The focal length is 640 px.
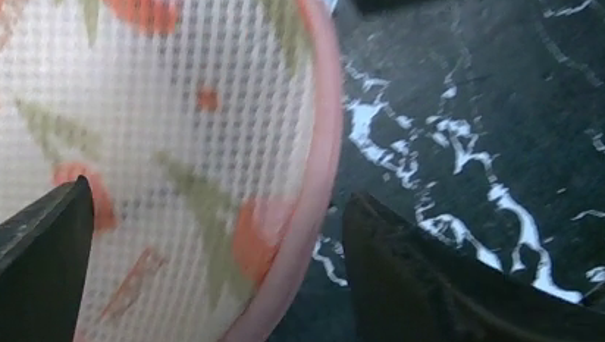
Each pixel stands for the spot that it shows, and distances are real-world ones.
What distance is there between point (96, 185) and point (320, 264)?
9.7 cm

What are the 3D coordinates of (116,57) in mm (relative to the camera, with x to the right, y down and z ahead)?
(-43, -26, 143)

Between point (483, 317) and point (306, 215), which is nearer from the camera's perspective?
point (483, 317)

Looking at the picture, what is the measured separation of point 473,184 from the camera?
9.06 inches

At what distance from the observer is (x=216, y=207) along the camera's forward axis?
0.15m

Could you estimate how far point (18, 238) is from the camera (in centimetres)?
10.2

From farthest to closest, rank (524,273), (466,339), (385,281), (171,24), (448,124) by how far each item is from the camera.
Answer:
(524,273)
(448,124)
(171,24)
(385,281)
(466,339)

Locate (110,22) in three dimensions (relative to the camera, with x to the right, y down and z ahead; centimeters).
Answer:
(-4.4, -3.4, 14.0)

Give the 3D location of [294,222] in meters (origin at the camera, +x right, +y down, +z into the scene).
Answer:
(-0.002, 0.012, 0.155)

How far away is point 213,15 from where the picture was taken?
140 millimetres

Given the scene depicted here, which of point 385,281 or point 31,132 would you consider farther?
point 31,132

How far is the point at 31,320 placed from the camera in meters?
0.10

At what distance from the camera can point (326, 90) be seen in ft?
0.49

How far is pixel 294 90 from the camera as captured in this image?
0.15 m

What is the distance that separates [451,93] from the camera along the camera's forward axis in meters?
0.22

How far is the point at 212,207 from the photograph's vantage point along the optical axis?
154 mm

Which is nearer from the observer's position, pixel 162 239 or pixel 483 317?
pixel 483 317

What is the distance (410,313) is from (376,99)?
125 millimetres

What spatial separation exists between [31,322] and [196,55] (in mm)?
69

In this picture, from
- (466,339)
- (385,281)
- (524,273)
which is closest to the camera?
(466,339)

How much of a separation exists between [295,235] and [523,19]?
0.12 metres

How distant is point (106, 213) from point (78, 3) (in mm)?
52

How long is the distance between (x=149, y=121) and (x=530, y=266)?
0.16 meters
